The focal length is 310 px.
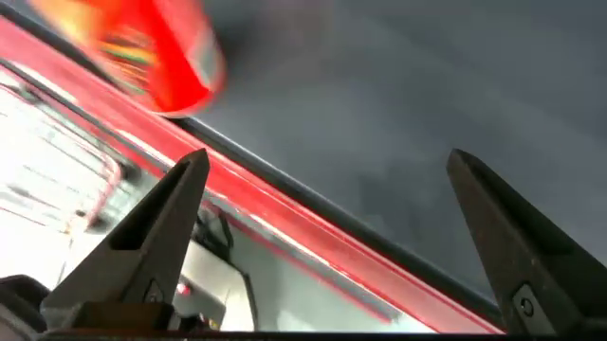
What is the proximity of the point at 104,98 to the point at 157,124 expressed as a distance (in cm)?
4.0

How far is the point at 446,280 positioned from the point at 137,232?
0.164 m

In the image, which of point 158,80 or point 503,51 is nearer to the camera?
point 158,80

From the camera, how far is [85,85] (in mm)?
200

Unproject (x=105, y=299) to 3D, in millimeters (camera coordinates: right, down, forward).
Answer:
(-42, 28, 66)

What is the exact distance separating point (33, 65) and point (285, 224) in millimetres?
201

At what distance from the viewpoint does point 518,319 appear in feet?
0.266

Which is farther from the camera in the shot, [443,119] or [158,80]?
[443,119]

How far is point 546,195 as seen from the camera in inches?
7.58

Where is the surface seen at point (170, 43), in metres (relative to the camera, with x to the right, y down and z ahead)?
(-0.062, -0.060, 0.143)

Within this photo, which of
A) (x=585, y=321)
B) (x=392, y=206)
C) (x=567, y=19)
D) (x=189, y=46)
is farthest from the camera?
(x=567, y=19)

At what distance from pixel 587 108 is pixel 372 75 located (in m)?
0.148

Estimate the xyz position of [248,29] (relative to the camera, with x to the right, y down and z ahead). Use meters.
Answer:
(-0.038, -0.099, 0.216)

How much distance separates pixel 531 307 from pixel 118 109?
0.737 feet

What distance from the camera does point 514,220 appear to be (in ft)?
0.289

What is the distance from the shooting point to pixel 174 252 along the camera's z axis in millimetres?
94

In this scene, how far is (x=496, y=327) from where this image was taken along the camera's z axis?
0.172 meters

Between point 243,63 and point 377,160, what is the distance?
0.109 m

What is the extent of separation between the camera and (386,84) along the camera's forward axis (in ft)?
0.685

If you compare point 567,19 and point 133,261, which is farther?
point 567,19

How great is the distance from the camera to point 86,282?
0.227ft

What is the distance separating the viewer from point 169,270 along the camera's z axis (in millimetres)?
90

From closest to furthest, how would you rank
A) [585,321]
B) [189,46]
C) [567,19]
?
[585,321], [189,46], [567,19]
